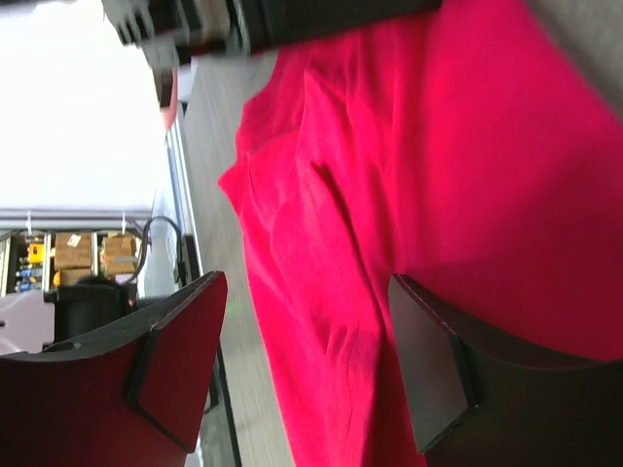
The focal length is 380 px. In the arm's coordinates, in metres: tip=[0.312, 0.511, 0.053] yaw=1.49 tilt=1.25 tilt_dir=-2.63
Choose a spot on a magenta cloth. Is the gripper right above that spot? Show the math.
Magenta cloth: at (438, 148)
Going straight down, the gripper lands at: (355, 276)
Error right in the image ≈ 0.043 m
Error up in the image ≈ 0.046 m
Image right, in the arm's axes = (cos(yaw), sin(yaw)) = (cos(1.49), sin(1.49)) = (0.081, 0.997)
Image up, in the arm's axes = (-sin(yaw), cos(yaw)) = (-0.997, 0.081)
Move = error right × image right + error up × image up = 0.043 × (0.081, 0.997) + 0.046 × (-0.997, 0.081) = (-0.042, 0.047) m
Target = tip + move = (0.312, 0.511) + (-0.042, 0.047) = (0.270, 0.558) m
Distance to move = √((-0.042)² + 0.047²) = 0.063 m
Lined up (within 0.02 m)? 0.063 ≥ 0.02, so no
